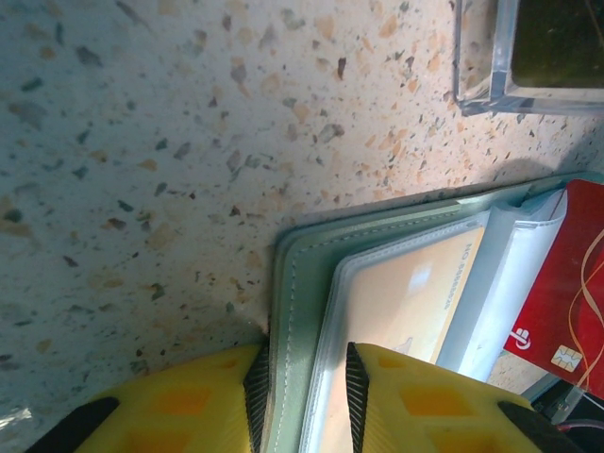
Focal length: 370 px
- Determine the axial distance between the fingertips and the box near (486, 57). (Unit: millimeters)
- ~29 millimeters
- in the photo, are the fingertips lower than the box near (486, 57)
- yes
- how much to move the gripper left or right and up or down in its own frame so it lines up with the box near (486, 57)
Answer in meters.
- right by 0.042 meters, up by 0.069 meters
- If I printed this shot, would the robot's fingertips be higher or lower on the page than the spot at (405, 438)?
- higher
